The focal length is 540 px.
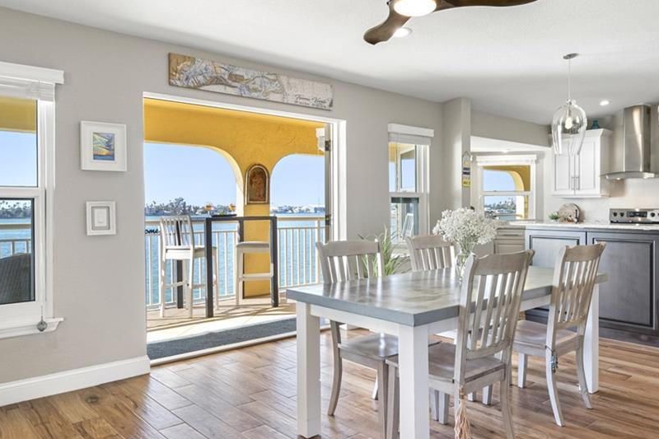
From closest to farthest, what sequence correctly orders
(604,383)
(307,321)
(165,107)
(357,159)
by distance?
(307,321) → (604,383) → (357,159) → (165,107)

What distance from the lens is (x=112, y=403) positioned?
346cm

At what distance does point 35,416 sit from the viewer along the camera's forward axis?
3.30 metres

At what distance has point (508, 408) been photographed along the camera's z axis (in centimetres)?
242

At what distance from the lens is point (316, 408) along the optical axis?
2.80 m

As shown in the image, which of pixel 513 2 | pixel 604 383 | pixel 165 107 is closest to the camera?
pixel 513 2

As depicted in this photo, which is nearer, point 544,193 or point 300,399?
point 300,399

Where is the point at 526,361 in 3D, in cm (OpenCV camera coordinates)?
(133, 95, 349)

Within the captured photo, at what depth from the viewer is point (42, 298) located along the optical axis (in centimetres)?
366

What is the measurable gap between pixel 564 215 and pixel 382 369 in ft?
15.5

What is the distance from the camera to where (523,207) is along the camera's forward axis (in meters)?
7.62

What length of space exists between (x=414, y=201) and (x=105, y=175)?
327 cm

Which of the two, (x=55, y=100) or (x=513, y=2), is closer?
(x=513, y=2)

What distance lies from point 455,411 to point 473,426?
0.60m

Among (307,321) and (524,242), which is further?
(524,242)

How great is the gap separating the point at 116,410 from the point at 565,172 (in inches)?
243

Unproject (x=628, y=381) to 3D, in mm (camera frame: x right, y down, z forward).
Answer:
(2013, 1086, 3414)

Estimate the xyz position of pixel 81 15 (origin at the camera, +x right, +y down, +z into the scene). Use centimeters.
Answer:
(-153, -129, 358)

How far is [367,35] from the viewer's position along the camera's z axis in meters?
2.87

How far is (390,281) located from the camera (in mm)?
3128

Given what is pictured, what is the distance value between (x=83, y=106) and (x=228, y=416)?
223cm

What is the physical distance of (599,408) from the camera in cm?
300

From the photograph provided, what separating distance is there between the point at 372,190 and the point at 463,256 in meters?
1.87
